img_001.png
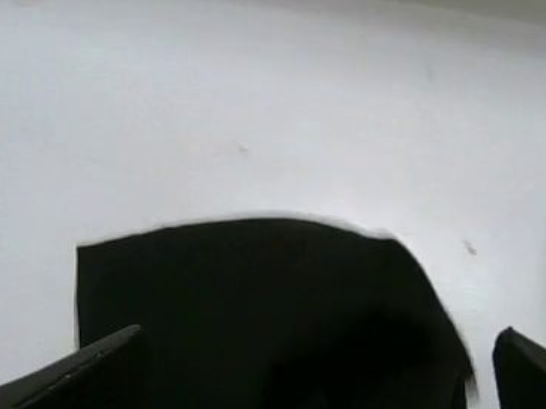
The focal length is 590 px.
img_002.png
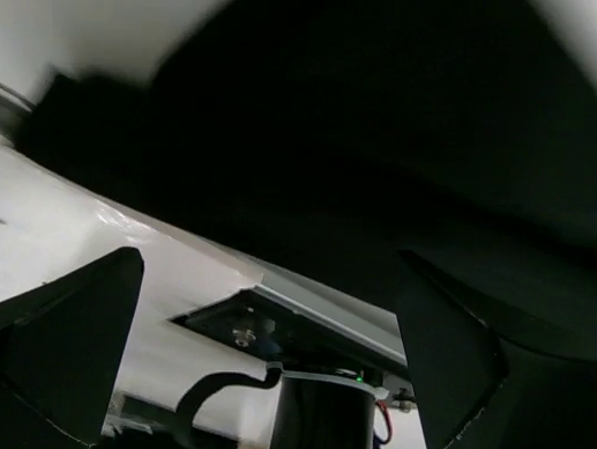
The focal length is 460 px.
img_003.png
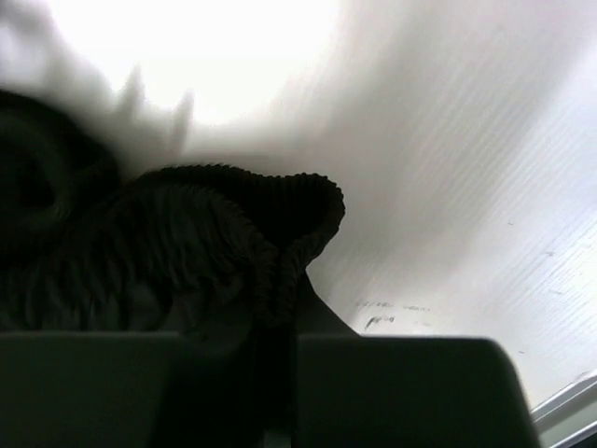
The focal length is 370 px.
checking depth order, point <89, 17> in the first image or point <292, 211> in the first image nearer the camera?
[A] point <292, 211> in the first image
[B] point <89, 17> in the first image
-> [A]
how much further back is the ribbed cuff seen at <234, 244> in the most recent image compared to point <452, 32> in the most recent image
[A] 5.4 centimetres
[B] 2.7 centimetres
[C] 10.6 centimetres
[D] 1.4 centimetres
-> [B]
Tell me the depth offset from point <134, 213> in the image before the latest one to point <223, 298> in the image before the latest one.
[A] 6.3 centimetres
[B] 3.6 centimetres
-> [A]
